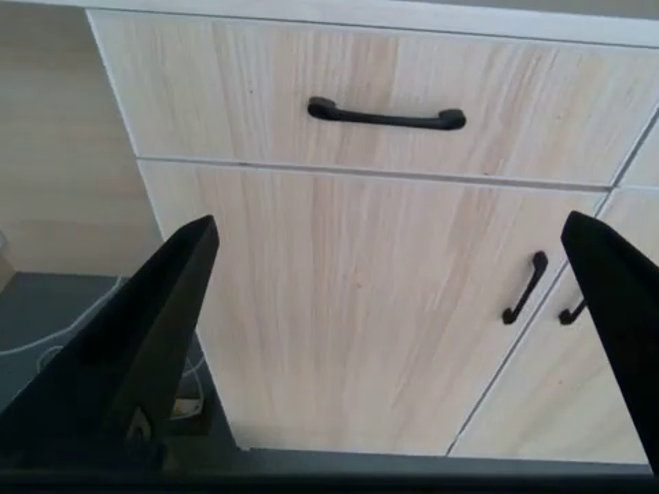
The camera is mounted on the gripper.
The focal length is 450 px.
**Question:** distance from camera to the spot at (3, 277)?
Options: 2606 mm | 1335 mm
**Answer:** 1335 mm

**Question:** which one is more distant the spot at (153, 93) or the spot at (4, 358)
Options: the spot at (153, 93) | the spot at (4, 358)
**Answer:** the spot at (4, 358)

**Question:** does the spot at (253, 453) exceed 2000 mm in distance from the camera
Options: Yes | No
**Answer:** No

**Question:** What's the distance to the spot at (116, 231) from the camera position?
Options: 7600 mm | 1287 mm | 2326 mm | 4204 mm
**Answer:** 1287 mm

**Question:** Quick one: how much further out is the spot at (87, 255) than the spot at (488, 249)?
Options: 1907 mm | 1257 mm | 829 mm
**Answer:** 829 mm

